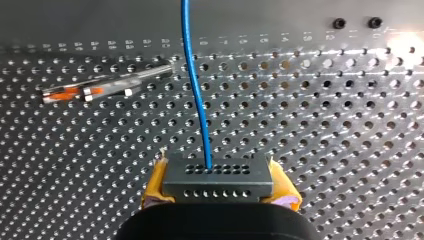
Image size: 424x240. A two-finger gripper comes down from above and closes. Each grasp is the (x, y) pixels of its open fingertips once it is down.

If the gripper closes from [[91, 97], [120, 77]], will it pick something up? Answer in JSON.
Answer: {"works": false, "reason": "finger_hits_object"}

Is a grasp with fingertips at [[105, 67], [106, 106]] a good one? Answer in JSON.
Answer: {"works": true}

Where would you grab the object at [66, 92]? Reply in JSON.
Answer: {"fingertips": [[95, 62], [99, 110]]}

